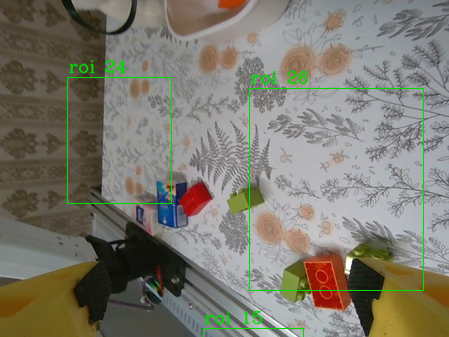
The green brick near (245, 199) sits 23.2 cm from the gripper's fingertips.
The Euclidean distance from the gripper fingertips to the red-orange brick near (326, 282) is 22.0 cm.
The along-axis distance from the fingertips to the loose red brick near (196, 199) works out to 28.3 cm.
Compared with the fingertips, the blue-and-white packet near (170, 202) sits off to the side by 8.8 cm left.
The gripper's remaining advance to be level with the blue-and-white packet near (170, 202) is 30.6 cm.
